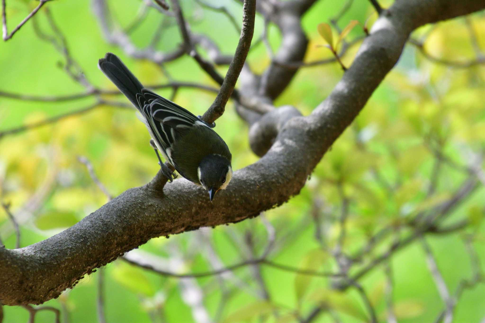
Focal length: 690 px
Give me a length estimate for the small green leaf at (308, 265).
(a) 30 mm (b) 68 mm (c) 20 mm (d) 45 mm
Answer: d
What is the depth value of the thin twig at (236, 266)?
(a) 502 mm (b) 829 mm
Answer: a
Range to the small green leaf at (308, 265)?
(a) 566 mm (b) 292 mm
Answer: a
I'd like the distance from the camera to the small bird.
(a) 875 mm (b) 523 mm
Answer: b
